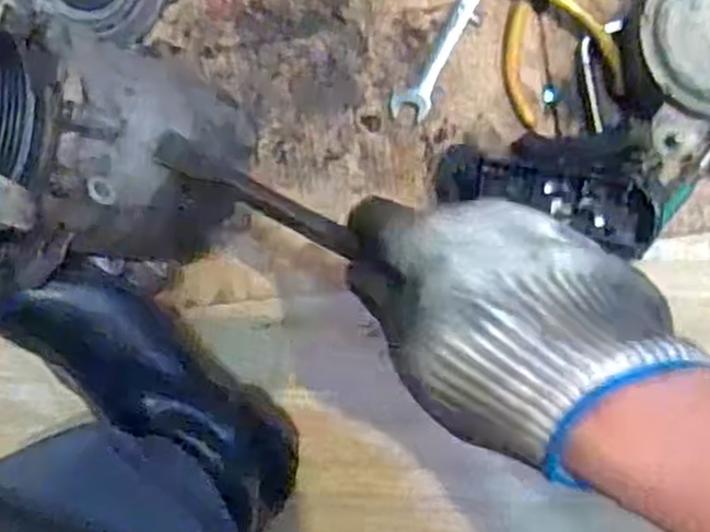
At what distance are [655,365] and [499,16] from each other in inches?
12.74

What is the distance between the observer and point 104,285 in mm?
484

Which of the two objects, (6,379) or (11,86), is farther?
(6,379)

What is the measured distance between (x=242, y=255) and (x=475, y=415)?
12.21 inches

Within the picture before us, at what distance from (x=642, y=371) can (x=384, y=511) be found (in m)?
0.39

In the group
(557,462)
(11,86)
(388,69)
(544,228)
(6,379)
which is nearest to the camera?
(557,462)

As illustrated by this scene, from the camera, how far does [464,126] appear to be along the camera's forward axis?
556 mm

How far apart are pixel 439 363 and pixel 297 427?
339 mm

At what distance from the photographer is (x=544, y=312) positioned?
0.29m

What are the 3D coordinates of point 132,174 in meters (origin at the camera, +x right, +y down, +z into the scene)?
(-0.117, -0.049, 0.428)

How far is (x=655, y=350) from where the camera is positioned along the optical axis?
0.28 metres

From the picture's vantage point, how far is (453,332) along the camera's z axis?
11.58 inches

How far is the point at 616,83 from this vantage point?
1.756ft

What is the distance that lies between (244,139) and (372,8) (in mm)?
127

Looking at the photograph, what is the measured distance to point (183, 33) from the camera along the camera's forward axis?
0.55 metres

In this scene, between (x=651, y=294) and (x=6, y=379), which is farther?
(x=6, y=379)

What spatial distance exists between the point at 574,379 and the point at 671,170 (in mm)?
322

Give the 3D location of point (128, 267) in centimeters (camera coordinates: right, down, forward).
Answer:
(-14.4, 0.1, 51.9)

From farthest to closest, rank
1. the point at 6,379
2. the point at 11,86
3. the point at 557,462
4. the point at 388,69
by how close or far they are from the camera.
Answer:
the point at 6,379 > the point at 388,69 > the point at 11,86 > the point at 557,462

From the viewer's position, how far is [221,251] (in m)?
0.57

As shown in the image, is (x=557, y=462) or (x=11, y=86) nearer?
(x=557, y=462)

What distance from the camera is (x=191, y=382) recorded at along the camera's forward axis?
1.671ft

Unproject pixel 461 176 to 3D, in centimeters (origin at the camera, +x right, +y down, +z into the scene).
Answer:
(6.5, -5.8, 53.7)
